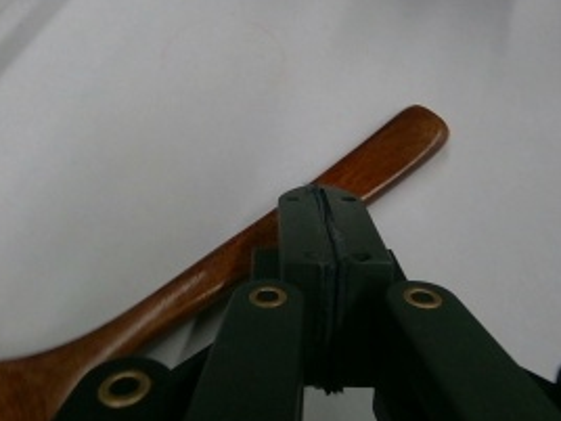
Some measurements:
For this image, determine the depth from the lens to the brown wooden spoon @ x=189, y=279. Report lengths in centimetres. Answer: About 9.3cm
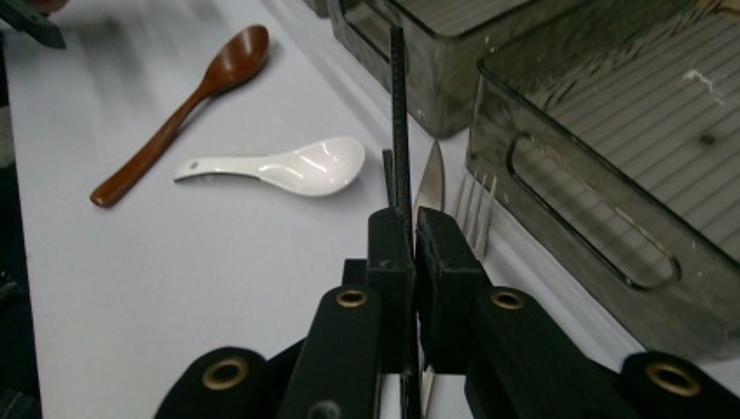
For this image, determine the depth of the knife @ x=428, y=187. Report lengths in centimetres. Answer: About 23.1cm
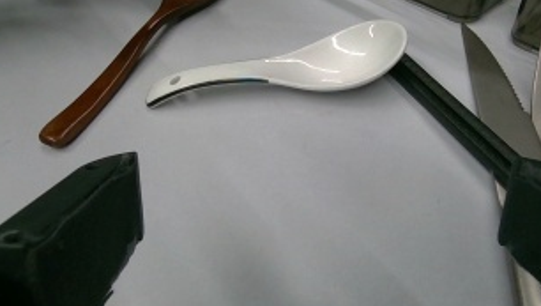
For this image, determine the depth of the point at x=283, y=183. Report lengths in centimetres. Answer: About 16.2cm
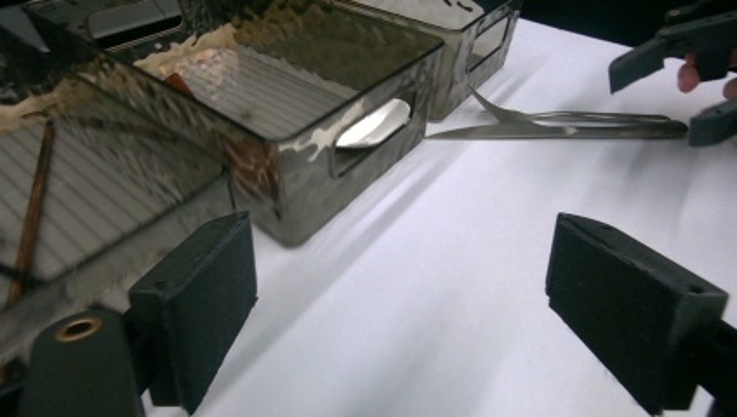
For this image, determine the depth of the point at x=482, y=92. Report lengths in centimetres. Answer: About 35.4cm
